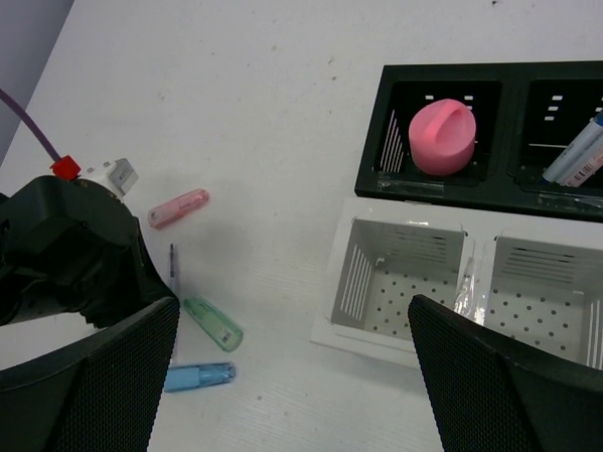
Query: Please say if the black organiser near (532,108) is on the left or right of the tool.
Result: Right
Query: Lateral offset, tool tip to the white organiser near (541,271)?
Result: Right 17.6 cm
Query: I need the approach-axis distance from the fingertips to the black organiser near (532,108).
Result: ~17.7 cm
Query: distance camera the white organiser near (541,271)
Result: ~28.1 cm
